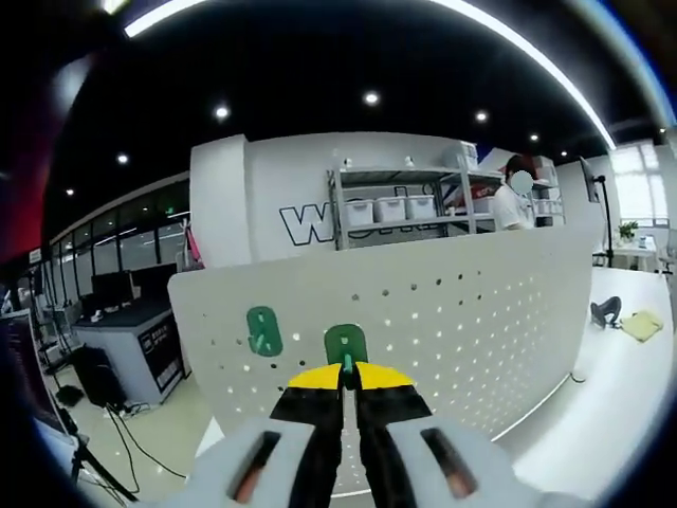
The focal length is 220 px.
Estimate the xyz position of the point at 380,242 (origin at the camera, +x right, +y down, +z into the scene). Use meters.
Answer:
(0.428, -0.195, 2.622)

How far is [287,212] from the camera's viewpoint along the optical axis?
8.241ft

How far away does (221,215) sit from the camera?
6.943 feet

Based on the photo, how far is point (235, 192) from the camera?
2133mm

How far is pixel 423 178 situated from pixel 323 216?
131.9 centimetres

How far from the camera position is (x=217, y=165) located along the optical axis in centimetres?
207.7

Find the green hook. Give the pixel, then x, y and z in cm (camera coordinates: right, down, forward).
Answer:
(345, 345), at (0.1, 5.0, 12.3)

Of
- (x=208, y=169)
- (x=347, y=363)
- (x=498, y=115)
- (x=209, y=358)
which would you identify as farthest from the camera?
(x=498, y=115)

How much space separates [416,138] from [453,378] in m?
3.304

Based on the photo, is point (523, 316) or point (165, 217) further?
point (165, 217)

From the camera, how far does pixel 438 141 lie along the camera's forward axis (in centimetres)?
282.2

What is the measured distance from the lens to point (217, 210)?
6.904 ft

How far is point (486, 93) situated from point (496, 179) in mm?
1268

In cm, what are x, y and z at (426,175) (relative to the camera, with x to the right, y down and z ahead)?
(98.1, -99.8, 239.4)

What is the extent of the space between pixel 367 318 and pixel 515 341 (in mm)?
215

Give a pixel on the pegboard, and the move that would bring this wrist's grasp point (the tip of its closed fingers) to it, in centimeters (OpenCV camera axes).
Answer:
[465,318], offset (12.5, 0.8, 7.1)

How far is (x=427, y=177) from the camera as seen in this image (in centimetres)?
246.5

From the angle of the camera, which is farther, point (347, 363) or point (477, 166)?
point (477, 166)

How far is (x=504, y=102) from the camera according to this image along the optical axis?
78.27 inches
